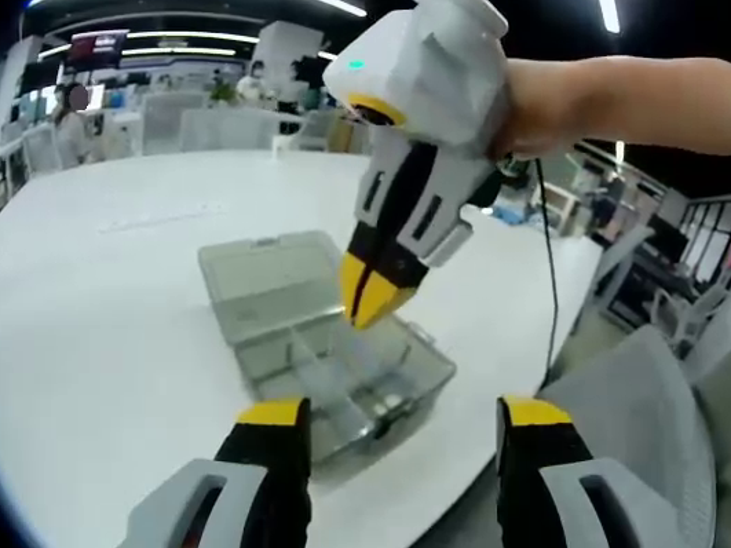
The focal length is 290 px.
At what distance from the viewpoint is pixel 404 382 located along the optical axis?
0.931 feet

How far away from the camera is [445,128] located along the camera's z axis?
111 mm

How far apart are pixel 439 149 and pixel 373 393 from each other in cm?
22.1

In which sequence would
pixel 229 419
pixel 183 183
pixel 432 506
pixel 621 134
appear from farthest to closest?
pixel 183 183 > pixel 229 419 > pixel 432 506 > pixel 621 134

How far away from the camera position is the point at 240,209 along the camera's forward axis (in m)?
0.548

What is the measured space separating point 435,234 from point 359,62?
0.094m

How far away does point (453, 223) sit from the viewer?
0.145m

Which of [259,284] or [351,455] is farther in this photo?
[259,284]

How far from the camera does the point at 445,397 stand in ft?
0.909

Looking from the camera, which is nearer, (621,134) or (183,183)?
(621,134)

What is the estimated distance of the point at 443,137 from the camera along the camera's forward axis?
0.118 meters

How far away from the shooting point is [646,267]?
1769 millimetres

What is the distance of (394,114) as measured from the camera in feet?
0.356

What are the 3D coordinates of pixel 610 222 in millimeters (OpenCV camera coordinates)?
(4006, -878, 3520)

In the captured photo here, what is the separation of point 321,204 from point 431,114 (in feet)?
1.947

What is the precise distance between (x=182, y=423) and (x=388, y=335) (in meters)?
0.225

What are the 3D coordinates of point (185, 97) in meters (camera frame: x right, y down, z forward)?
(-1.068, -0.991, 1.206)

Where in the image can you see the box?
[325, 354]
